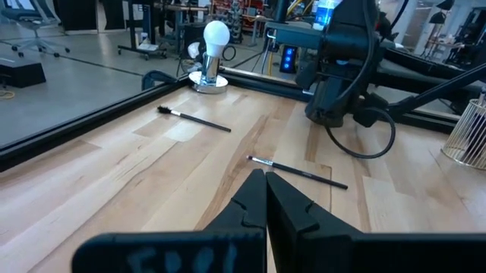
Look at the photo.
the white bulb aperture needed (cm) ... 5
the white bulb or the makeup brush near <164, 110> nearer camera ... makeup brush
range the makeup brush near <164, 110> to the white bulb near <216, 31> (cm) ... 22
